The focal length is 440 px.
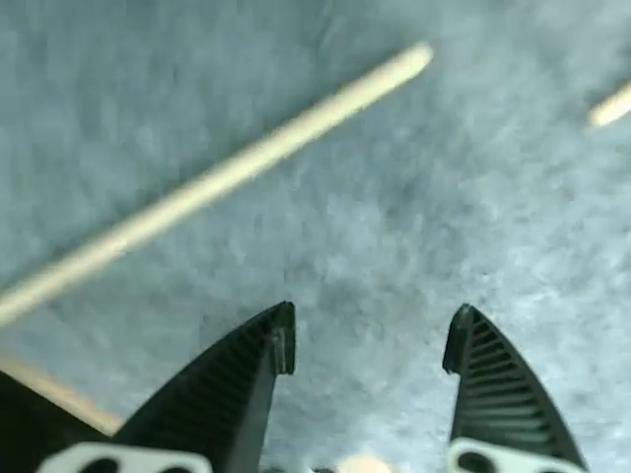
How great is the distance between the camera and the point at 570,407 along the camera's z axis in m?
0.163

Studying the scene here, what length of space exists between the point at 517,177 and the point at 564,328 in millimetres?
58

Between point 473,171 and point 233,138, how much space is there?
0.218 feet

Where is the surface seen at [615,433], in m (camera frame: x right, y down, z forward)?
(0.110, 0.075, 0.169)

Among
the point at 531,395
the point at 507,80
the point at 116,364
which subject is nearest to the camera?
the point at 531,395

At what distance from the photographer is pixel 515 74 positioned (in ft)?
0.376

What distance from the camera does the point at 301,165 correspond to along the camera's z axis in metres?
0.121

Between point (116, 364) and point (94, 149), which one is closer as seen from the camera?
point (94, 149)

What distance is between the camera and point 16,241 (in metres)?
0.124

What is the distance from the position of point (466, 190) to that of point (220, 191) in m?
0.069

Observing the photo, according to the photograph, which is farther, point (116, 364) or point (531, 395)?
point (116, 364)

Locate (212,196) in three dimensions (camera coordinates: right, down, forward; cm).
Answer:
(-3.2, -1.1, 12.2)

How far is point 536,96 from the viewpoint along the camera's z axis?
0.117m

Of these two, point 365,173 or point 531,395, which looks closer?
point 531,395

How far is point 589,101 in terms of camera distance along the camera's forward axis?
4.66 inches

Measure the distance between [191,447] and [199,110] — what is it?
0.078m

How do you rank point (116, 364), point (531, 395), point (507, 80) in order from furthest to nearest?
point (116, 364) → point (507, 80) → point (531, 395)

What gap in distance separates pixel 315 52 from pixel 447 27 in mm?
33

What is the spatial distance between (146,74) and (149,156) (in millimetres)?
20

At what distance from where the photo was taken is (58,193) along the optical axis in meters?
0.120

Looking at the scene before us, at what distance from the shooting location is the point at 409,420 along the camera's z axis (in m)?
0.160

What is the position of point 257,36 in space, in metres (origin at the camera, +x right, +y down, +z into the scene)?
(-0.017, -0.048, 0.107)

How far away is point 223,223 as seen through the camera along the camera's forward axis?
0.414 ft
